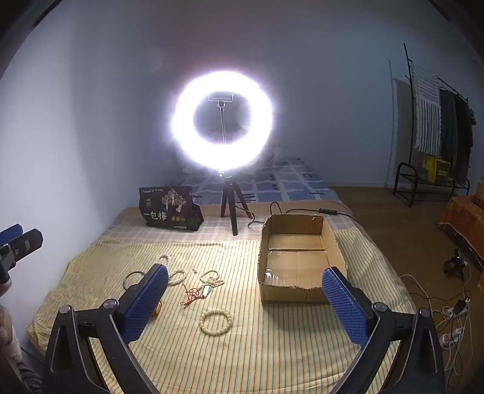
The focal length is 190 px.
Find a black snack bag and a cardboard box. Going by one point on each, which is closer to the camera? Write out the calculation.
Black snack bag: pixel (165, 207), depth ≈ 59.8 cm
Cardboard box: pixel (298, 245), depth ≈ 48.1 cm
Comparison: 48.1 < 59.8
Closer to the camera: cardboard box
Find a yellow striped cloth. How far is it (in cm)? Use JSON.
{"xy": [278, 348], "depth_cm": 24.5}
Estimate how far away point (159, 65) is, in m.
0.912
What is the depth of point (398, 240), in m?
0.945
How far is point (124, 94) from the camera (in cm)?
65.5
